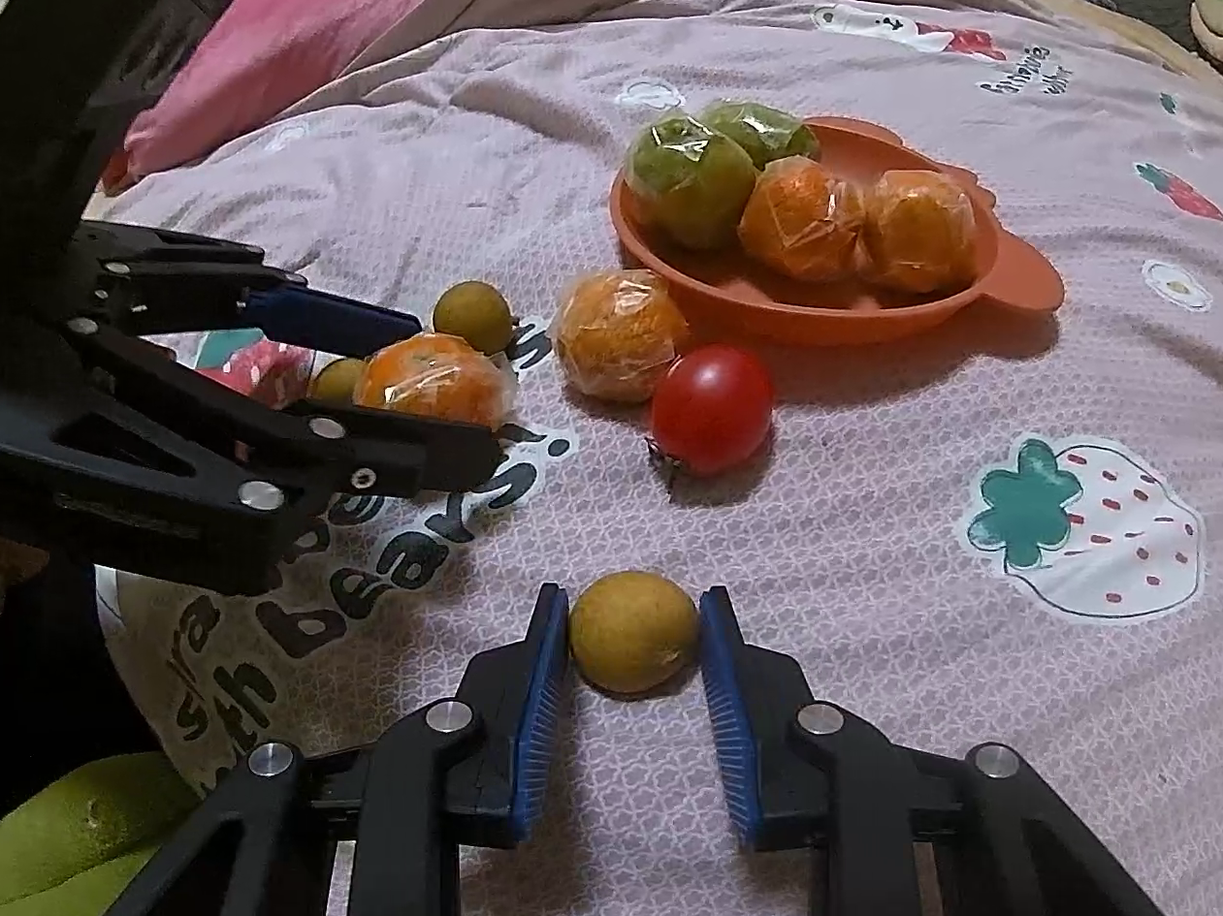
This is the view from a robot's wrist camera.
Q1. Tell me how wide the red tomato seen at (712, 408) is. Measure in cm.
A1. Around 2.9 cm, I'd say.

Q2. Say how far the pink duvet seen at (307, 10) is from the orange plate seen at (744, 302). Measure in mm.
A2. roughly 464 mm

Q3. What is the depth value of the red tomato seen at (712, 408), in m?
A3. It's about 0.137 m away.

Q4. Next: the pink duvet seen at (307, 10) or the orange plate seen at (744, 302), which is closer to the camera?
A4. The orange plate is closest.

